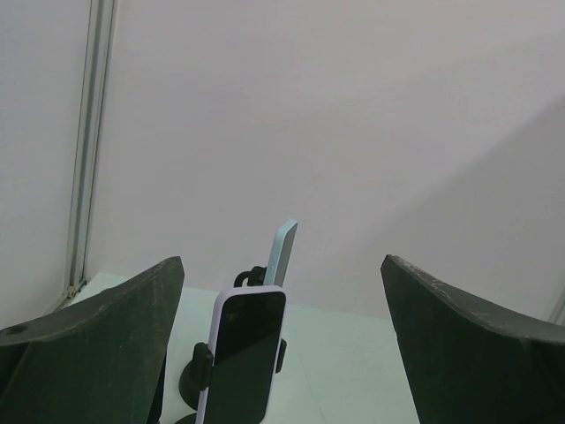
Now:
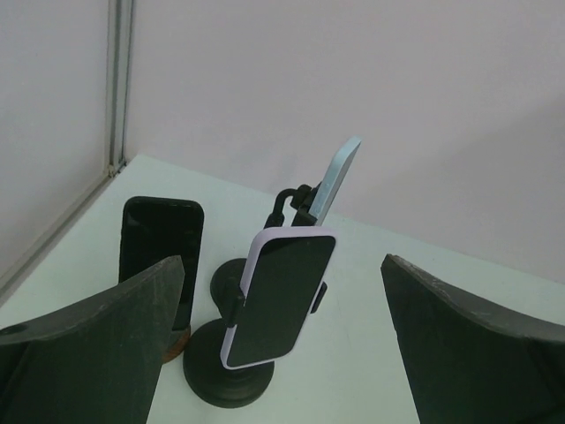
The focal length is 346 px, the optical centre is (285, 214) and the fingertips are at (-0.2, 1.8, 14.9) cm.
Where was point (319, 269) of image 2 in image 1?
[277, 323]
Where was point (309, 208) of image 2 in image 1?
[263, 282]
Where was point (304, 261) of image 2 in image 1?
[262, 316]
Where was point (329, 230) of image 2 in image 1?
[279, 288]
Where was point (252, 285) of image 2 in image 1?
[218, 342]
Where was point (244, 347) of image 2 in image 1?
[217, 412]
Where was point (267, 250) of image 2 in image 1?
[228, 307]
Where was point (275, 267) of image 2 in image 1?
[238, 323]
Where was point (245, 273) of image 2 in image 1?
[212, 332]
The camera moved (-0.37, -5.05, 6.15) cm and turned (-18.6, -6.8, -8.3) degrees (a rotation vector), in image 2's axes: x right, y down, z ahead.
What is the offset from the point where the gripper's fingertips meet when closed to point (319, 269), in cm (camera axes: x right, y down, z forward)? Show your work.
In image 1: (277, 323)
Lens distortion: small
Without the rotation = (277, 323) rotated by (18.6, 6.8, 8.3) degrees = (311, 208)
Shift in y = 208 - 269 = -61 px
Pixels from centre = 208 - 214 = -6 px
Depth = (focal length * move down - pixels from centre * move ahead) / shift = (346 * (-5.05) - (-6) * 6.15) / (-61) = (-1747.3 - (-36.9)) / (-61) = -1710.4 / (-61) = 28.0 cm
Right of the camera = (x - centre x) * depth / focal length = (319 - 285) * 28.0 / 346 = 2.8 cm
Down from the camera = (y - centre y) * depth / focal length = (269 - 214) * 28.0 / 346 = 4.5 cm
Offset = (right, down, depth) - fingertips = (2.8, 4.5, 28.0) - (-0.2, 1.8, 14.9) = (3.0, 2.7, 13.1) cm
Between the fingers? no
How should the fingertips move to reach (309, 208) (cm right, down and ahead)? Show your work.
In image 1: (263, 282)
Lens distortion: small
Without the rotation = (263, 282) rotated by (18.6, 6.8, 8.3) degrees = (303, 168)
Shift in y = 168 - 208 = -40 px
Pixels from centre = 168 - 214 = -46 px
Depth = (focal length * move down - pixels from centre * move ahead) / shift = (346 * (-5.05) - (-46) * 6.15) / (-40) = (-1747.3 - (-282.9)) / (-40) = -1464.4 / (-40) = 36.6 cm
Right of the camera = (x - centre x) * depth / focal length = (309 - 285) * 36.6 / 346 = 2.5 cm
Down from the camera = (y - centre y) * depth / focal length = (208 - 214) * 36.6 / 346 = -0.6 cm
Offset = (right, down, depth) - fingertips = (2.5, -0.6, 36.6) - (-0.2, 1.8, 14.9) = (2.7, -2.4, 21.7) cm
Between the fingers? no
